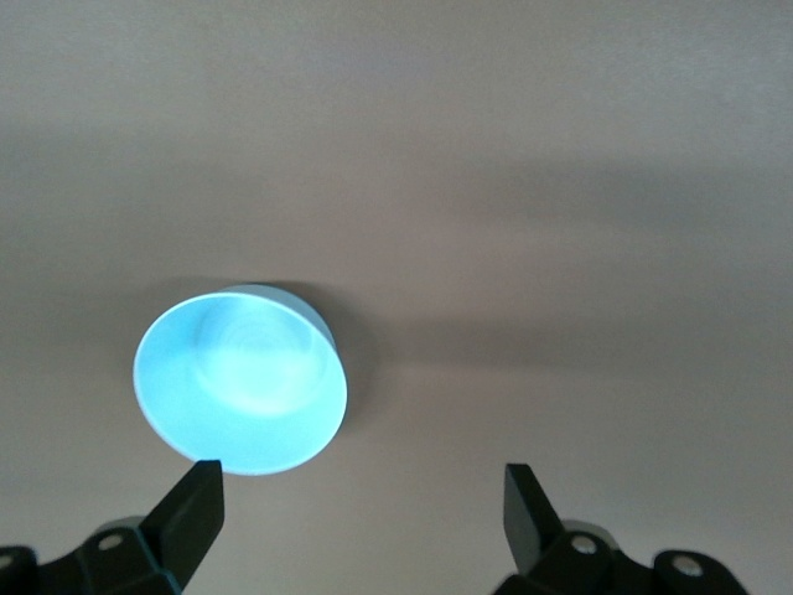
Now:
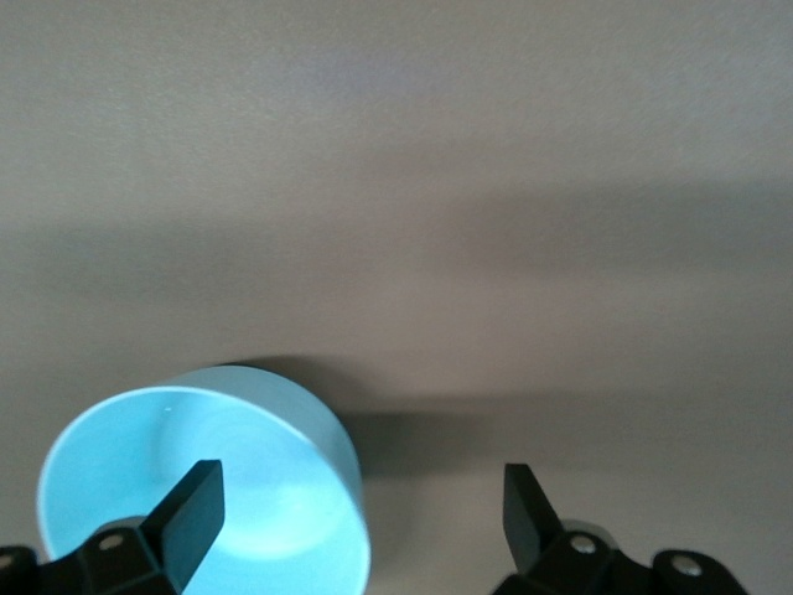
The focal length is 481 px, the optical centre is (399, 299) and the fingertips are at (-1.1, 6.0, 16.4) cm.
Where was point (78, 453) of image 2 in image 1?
[154, 339]
